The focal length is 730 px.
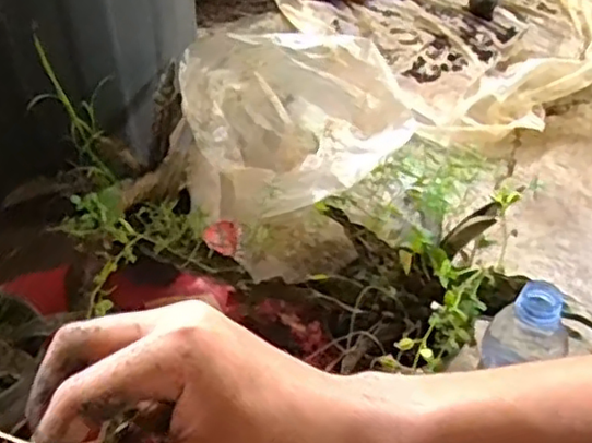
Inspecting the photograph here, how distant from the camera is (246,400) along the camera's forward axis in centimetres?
25.2

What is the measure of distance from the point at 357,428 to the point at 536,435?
2.86 inches

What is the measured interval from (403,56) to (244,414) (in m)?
1.01

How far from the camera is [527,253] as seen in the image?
0.90m

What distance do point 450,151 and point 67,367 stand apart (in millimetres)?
841

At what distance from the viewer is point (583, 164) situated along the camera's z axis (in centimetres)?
100.0

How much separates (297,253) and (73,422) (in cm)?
45.4

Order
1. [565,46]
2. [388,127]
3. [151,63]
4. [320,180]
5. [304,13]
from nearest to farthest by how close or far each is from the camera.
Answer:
1. [320,180]
2. [388,127]
3. [151,63]
4. [565,46]
5. [304,13]

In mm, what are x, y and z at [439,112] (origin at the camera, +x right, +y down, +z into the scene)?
(215, -163, 1092)

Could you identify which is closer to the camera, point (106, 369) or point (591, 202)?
point (106, 369)

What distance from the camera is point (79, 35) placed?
2.498 ft

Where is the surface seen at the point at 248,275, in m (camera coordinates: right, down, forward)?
(-0.052, 0.059, 0.796)

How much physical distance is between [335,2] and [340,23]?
0.05 meters

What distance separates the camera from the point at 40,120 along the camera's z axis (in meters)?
0.81

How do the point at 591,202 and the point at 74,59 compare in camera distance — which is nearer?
the point at 74,59

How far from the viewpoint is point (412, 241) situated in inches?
27.39

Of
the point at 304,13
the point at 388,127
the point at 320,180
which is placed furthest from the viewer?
the point at 304,13

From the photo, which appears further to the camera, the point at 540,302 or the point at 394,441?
the point at 540,302

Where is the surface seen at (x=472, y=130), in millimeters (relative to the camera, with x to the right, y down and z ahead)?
(245, -127, 1017)

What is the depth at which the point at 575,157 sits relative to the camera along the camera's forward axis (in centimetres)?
100.9

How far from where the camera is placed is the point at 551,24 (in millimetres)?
1216

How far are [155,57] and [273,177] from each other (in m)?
0.33

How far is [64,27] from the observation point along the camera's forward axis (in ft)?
2.44
